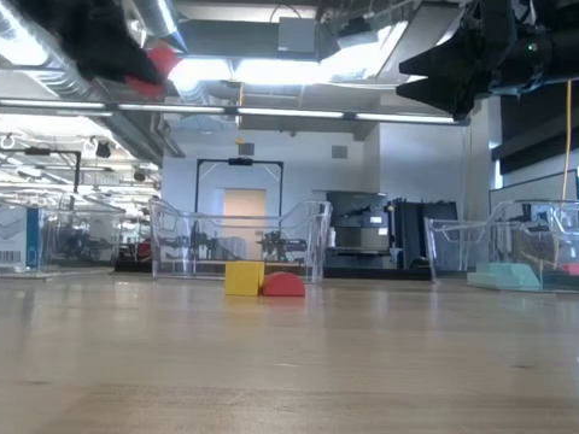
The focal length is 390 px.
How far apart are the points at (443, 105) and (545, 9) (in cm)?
13.9
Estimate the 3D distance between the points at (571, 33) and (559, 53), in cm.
2.5
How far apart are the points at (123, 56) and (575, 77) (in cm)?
48.2
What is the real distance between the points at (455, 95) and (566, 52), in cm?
11.6
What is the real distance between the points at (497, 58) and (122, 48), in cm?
36.7
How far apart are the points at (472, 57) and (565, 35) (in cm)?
11.1
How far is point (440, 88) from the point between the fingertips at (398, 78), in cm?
6.2
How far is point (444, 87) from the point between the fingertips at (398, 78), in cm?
6.6
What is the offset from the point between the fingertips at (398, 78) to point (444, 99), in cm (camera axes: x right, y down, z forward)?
6.2, 2.0, 1.5
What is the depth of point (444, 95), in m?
0.494
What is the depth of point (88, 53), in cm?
36.7
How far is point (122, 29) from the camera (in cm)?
38.1
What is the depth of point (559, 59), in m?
0.417
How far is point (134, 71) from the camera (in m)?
0.394
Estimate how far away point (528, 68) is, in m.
0.425
